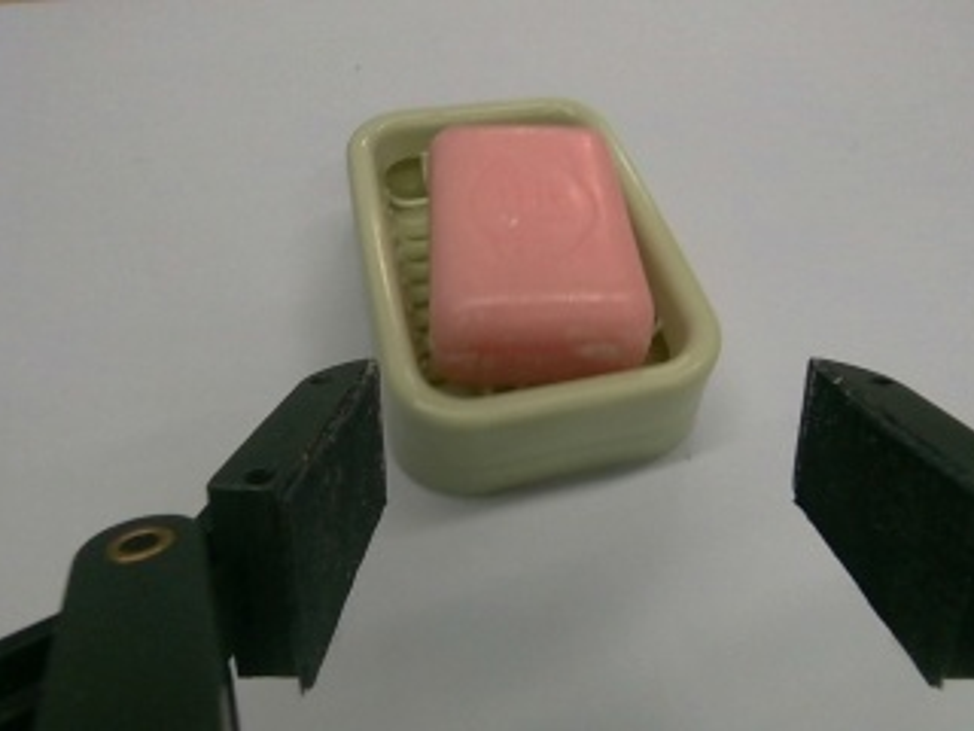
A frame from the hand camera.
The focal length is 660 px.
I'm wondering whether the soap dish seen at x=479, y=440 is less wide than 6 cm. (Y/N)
N.
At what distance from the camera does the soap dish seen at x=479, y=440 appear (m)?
0.155
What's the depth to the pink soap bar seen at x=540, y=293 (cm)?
15.7
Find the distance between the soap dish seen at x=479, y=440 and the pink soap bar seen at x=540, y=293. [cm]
3.7
